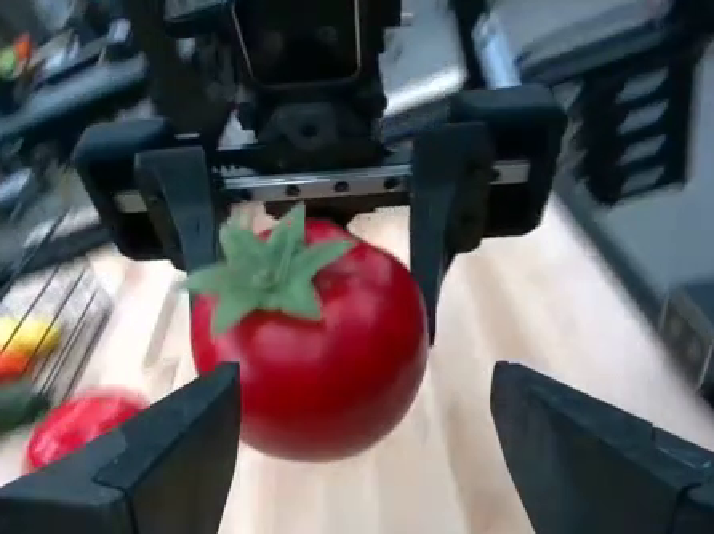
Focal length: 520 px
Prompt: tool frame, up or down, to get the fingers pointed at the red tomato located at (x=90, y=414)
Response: Go down.

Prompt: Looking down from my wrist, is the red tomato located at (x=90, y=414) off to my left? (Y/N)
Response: Y

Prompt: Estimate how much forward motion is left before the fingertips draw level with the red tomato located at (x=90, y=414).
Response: The red tomato located at (x=90, y=414): 21.0 cm.

